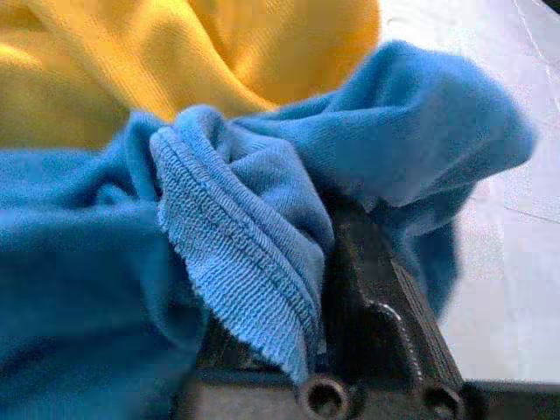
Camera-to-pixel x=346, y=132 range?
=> roughly 74 mm
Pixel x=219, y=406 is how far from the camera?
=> roughly 55 mm
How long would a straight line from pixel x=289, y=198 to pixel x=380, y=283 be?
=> roughly 22 mm
